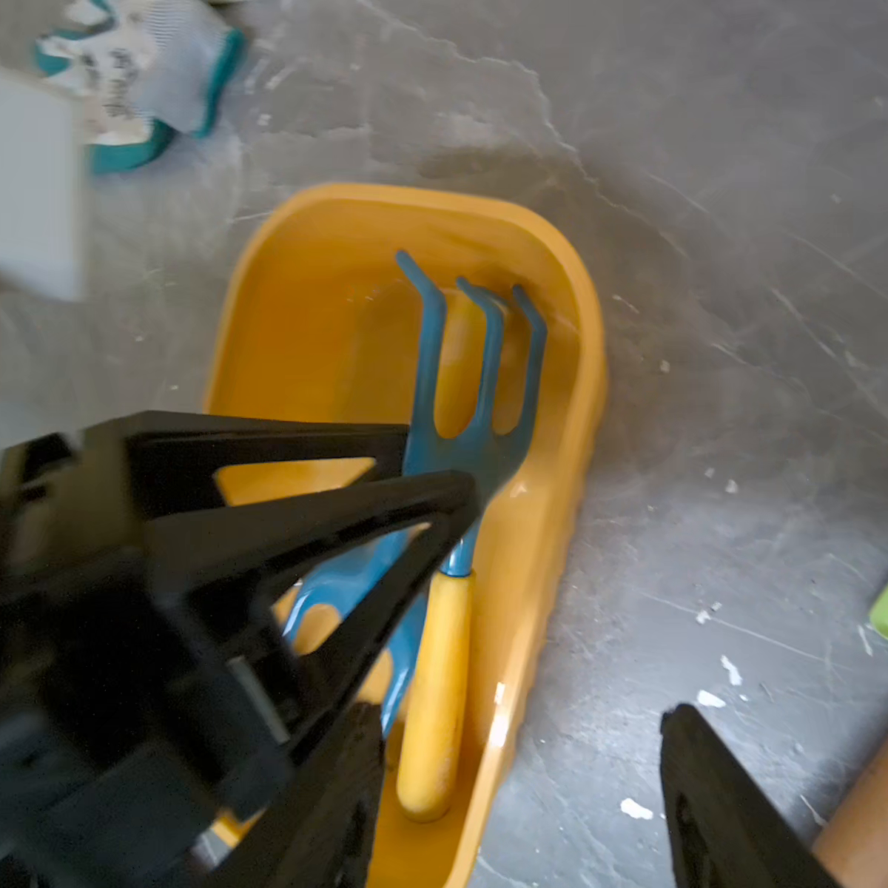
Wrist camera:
The blue metal rake seen at (484,400) lies roughly 119mm from the fingertips.
The tool-frame vertical offset from the gripper line to the storage box seen at (587,346) comes out to 45mm up.
The side offset from the fingertips to the storage box seen at (587,346) works out to 22mm to the right.
